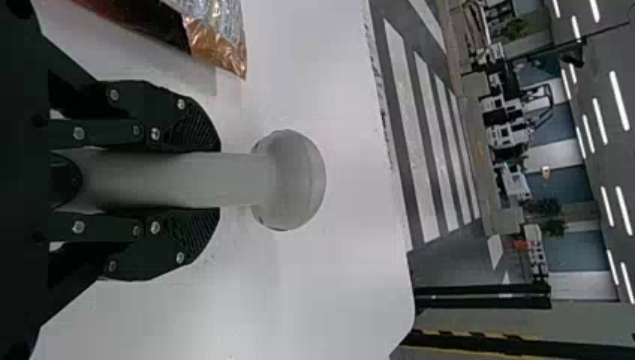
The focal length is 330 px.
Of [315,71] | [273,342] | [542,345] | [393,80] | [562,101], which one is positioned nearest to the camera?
[273,342]

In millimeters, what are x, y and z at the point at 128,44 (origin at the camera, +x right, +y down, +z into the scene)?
(-129, -89, 214)

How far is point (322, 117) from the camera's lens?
0.40 metres

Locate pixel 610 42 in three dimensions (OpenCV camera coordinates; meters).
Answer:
(5.549, -2.621, 6.238)

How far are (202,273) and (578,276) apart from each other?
14812mm

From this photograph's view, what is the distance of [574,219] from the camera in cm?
1157.9

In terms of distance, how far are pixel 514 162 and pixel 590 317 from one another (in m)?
7.06

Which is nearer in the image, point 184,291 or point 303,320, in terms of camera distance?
point 184,291

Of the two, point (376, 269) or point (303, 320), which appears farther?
point (376, 269)

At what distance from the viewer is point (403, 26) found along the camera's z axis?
3.83 meters

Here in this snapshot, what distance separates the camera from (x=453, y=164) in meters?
4.61

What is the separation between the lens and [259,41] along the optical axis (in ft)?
1.07

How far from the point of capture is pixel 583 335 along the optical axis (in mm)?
1770

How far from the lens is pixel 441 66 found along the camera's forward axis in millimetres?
5305

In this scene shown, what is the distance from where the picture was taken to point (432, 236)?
10.470 ft

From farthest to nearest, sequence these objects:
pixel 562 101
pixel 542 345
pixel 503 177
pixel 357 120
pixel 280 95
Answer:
pixel 562 101 > pixel 503 177 > pixel 542 345 > pixel 357 120 > pixel 280 95

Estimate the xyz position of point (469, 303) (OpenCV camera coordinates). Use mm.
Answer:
(875, 746, 1927)

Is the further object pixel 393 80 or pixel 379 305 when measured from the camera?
pixel 393 80

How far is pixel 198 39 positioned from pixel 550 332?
2350mm

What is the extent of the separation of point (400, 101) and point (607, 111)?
288.32 inches

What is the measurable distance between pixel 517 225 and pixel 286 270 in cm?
643.9

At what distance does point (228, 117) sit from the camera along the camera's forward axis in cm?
27.3

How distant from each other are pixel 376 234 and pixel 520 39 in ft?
50.63
